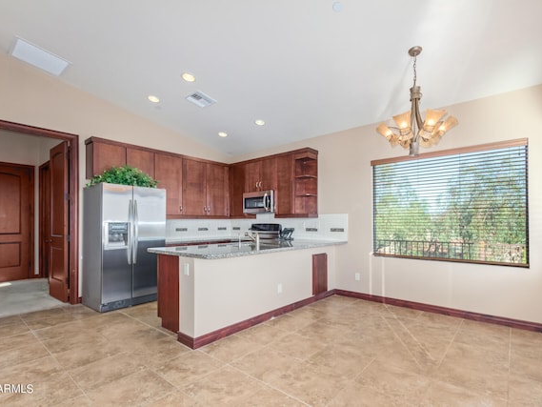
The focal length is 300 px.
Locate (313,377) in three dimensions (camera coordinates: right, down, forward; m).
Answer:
(0.33, 1.34, 2.32)

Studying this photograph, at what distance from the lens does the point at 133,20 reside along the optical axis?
9.87ft

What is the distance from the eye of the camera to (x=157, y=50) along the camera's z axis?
11.2ft

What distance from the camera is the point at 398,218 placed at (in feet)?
14.2

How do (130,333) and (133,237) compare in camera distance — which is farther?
(133,237)

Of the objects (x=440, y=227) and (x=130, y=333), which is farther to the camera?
(x=440, y=227)

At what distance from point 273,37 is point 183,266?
2463 mm

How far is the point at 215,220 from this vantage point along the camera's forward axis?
20.7 ft

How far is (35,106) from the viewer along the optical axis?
4088 millimetres

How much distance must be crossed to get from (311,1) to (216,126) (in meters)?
3.02

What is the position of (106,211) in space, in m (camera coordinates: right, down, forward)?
(-2.21, 0.10, 4.05)

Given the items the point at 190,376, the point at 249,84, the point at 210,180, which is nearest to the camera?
the point at 190,376

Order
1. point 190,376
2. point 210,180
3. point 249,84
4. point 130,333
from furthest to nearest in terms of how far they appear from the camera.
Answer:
point 210,180, point 249,84, point 130,333, point 190,376

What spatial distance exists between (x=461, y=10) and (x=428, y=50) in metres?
0.48

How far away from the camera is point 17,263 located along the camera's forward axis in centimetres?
611

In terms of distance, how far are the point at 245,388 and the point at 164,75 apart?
3.61 metres

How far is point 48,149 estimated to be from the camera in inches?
237

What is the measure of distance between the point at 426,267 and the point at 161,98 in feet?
14.6

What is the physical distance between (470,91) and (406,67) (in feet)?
3.11

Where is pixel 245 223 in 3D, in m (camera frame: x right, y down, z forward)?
(-0.54, 0.42, 6.30)

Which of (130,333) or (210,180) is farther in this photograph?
(210,180)

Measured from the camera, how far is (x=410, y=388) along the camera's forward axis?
2.17 m

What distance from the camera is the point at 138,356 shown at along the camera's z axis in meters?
2.68
